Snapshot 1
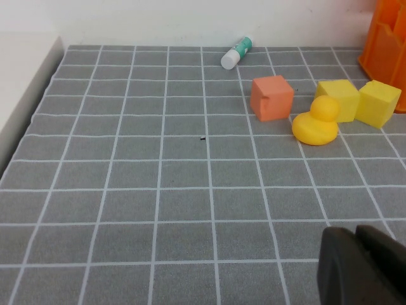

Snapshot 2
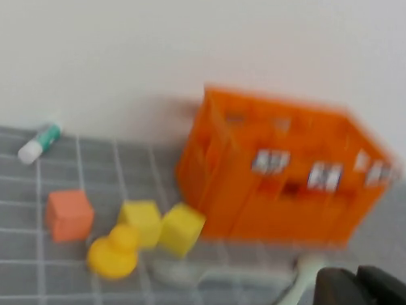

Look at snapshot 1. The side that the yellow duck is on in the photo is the right.
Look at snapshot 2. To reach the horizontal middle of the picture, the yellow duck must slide right.
